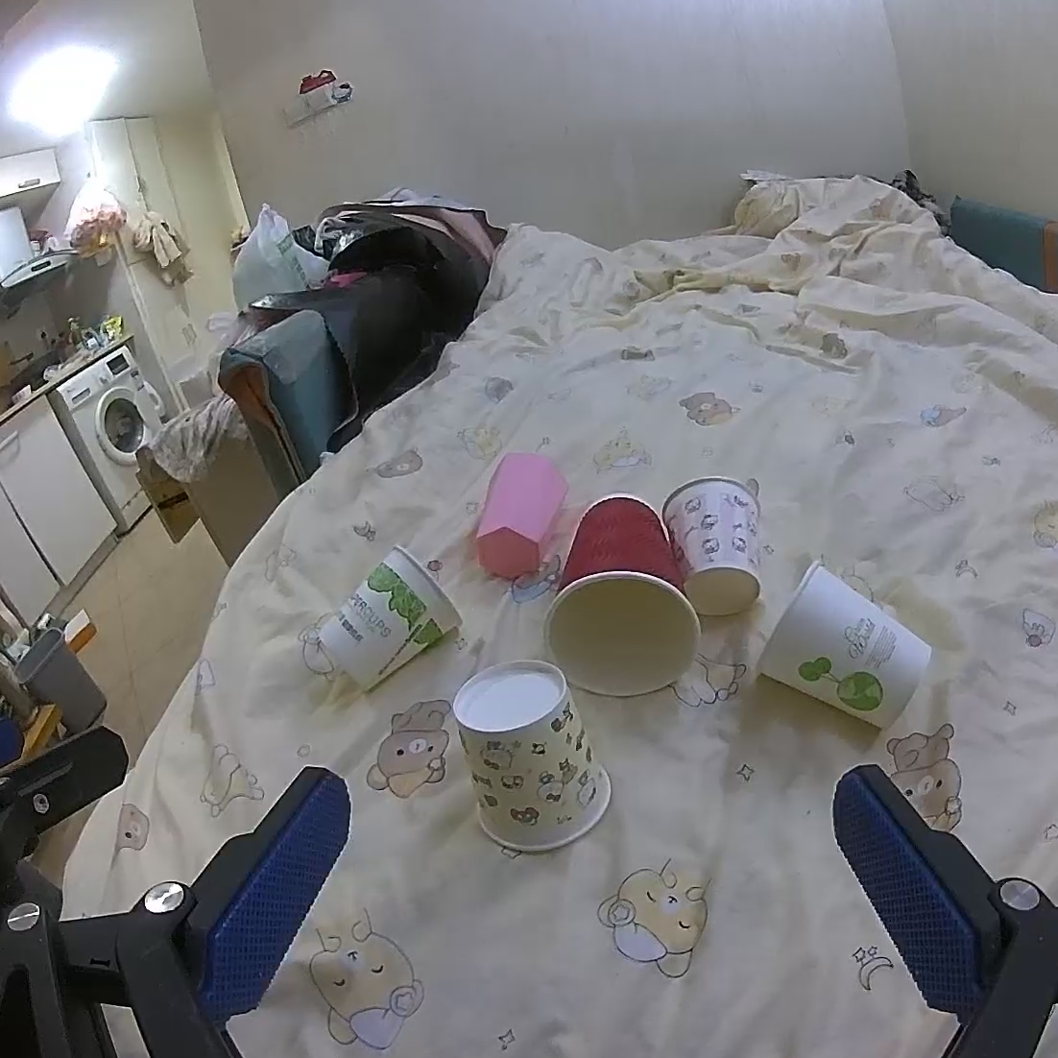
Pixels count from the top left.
Input: To put the patterned yellow cup at (531, 754) at the small printed cup at (716, 542), which way in the frame must it move? Answer with up or down.
Output: Up.
Input: Relative to the small printed cup at (716, 542), is the patterned yellow cup at (531, 754) farther from or closer to the camera?
Output: Closer.
Input: Considering the gripper fingers open to 0.038 metres, is the patterned yellow cup at (531, 754) narrow enough to fit between them? Return a boolean.
Output: False
Input: With the patterned yellow cup at (531, 754) as the destination, does the pink cup at (519, 514) travel closer to the camera or farther from the camera?
Output: Closer.
Input: To reach the pink cup at (519, 514), which vertical direction in the picture must the patterned yellow cup at (531, 754) travel?
Output: Up.
Input: To reach the green-leaf white cup at (387, 619), does the red cup at (622, 595) need to go left or right, judging by the image?
Output: Left.
